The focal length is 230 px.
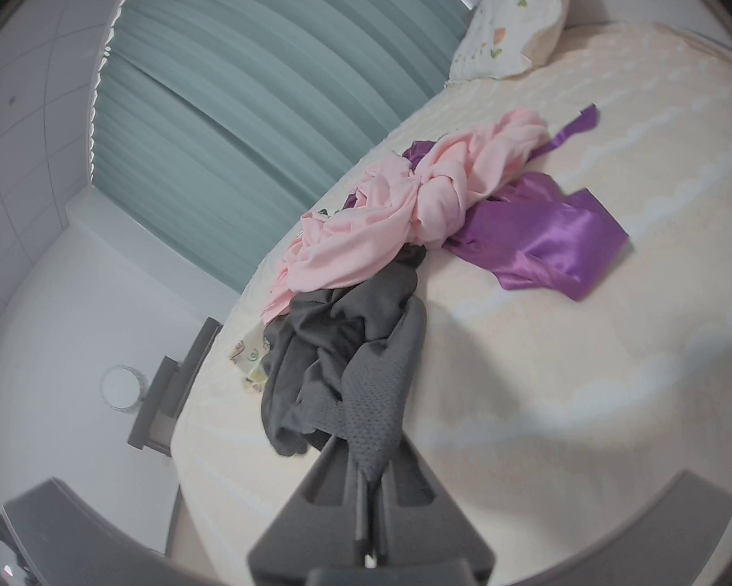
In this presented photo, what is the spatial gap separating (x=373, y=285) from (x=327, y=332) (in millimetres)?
50

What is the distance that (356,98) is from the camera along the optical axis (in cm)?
108.3

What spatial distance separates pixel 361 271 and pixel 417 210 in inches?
2.46

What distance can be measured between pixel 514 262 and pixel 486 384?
2.75 inches

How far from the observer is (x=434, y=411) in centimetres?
11.7

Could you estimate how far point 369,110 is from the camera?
1133mm

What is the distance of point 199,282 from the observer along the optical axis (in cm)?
236.5

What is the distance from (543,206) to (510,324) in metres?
0.069

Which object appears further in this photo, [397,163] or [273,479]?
[397,163]

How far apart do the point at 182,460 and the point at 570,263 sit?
3.071 ft

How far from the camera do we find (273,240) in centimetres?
201.3

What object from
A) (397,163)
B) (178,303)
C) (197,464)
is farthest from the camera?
(178,303)

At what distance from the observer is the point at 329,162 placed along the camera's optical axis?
55.27 inches

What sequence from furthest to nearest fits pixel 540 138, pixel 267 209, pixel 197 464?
pixel 267 209, pixel 197 464, pixel 540 138

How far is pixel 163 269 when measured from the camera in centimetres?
208.1

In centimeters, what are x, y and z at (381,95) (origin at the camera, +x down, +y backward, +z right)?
(-112.7, -105.9, 9.3)

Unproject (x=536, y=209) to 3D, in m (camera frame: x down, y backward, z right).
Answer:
(-0.048, -0.107, 0.097)

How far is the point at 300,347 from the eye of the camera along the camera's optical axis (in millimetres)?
212

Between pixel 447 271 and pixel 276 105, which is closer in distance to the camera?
pixel 447 271

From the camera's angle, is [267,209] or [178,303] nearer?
[267,209]

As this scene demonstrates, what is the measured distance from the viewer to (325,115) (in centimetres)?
116.8

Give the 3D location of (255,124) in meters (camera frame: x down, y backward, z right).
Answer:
(-1.134, -1.221, -0.735)

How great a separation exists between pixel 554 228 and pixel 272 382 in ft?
0.801
